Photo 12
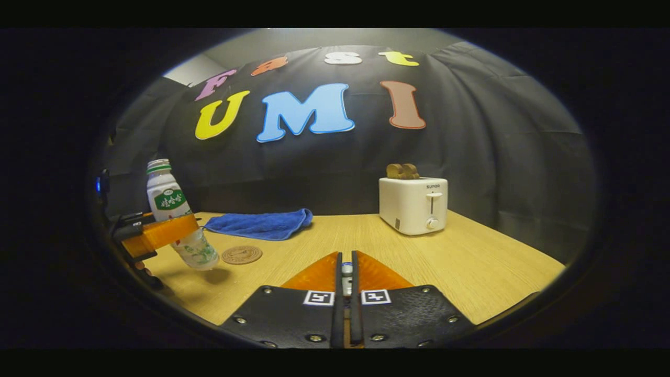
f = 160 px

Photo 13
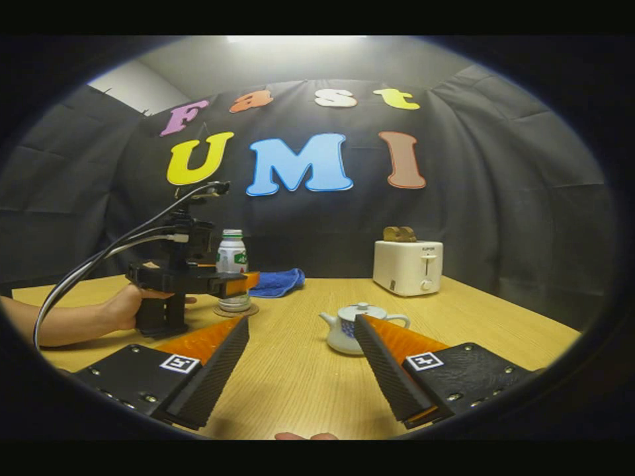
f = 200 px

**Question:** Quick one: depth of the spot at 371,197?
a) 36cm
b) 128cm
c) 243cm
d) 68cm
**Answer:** d) 68cm

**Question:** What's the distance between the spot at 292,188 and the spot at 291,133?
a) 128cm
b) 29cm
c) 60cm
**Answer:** b) 29cm

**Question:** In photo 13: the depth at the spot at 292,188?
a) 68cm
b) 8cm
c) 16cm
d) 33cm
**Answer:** a) 68cm

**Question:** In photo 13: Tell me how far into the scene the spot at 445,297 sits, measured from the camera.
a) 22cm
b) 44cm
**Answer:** b) 44cm

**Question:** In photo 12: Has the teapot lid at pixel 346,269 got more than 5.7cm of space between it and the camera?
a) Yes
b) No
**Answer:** a) Yes

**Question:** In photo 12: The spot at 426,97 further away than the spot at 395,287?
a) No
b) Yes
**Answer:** b) Yes

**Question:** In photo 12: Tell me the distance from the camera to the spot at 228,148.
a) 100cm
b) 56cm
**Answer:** b) 56cm

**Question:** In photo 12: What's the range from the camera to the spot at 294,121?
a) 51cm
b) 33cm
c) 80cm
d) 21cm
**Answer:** a) 51cm

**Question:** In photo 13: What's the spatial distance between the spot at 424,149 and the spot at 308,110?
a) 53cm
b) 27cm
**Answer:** a) 53cm

